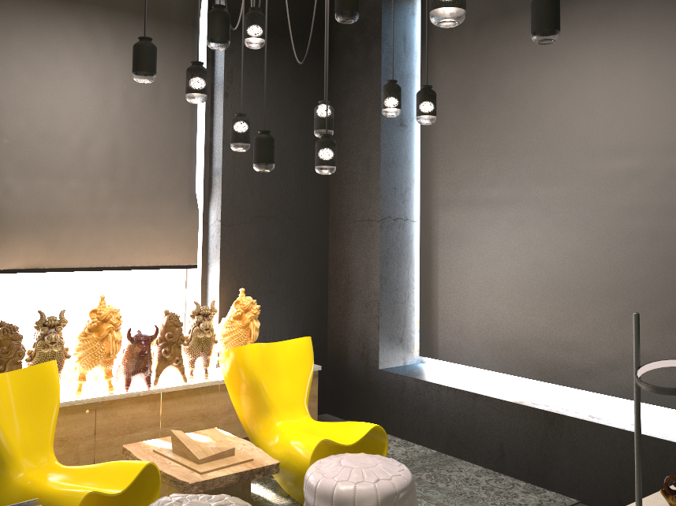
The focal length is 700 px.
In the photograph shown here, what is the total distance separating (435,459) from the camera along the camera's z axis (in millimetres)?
5148

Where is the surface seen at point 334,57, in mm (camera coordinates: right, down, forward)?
(-28, -1776, 6199)

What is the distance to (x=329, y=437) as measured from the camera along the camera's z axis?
4414 millimetres

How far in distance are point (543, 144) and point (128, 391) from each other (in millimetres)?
3375

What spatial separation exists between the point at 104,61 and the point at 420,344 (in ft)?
11.3

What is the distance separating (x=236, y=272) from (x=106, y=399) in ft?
4.92

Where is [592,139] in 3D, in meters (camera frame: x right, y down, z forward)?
(1.73, -0.77, 4.72)

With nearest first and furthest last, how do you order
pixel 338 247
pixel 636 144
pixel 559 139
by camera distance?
pixel 636 144
pixel 559 139
pixel 338 247

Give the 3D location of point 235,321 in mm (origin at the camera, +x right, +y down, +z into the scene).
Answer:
(-758, 500, 5215)

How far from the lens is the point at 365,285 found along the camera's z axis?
5.92m

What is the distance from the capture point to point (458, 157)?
18.5ft

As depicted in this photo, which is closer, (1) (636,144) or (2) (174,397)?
(1) (636,144)

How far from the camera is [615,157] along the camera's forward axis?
15.1ft

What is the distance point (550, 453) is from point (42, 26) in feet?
14.8

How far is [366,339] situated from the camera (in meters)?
5.92

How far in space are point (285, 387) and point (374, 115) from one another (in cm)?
240

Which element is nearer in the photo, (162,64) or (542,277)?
(542,277)

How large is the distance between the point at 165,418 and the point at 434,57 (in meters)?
3.56

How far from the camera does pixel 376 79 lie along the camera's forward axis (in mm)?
5766

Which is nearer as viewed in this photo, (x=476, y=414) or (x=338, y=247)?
(x=476, y=414)

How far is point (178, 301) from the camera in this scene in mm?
5956

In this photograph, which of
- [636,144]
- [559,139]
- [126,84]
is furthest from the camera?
[126,84]

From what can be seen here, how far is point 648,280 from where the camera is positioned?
14.6ft
